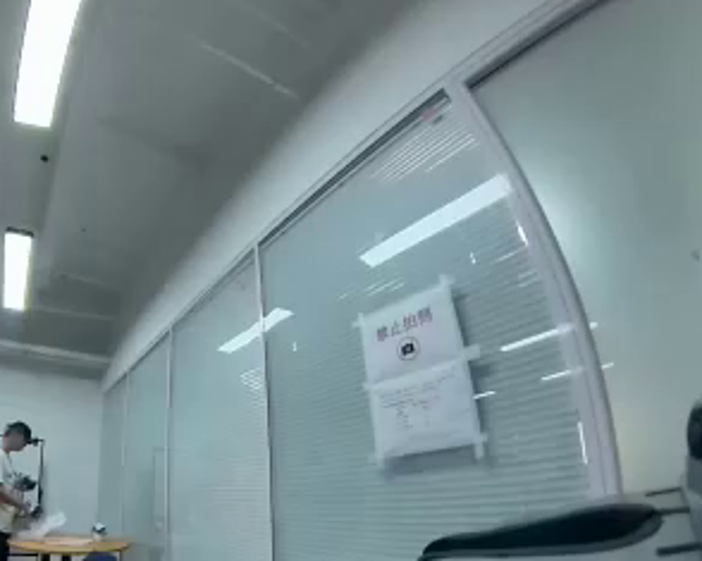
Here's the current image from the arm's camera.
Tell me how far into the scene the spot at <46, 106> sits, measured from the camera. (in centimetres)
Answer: 139.8cm, roughly.
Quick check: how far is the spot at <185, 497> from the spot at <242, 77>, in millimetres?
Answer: I'd say 2794mm.
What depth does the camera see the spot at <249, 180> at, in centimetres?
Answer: The spot at <249, 180> sits about 230.4cm away.
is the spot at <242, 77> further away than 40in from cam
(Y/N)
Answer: Y
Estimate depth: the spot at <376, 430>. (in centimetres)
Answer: Approximately 110.2cm.
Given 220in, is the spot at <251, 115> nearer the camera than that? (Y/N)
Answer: Y
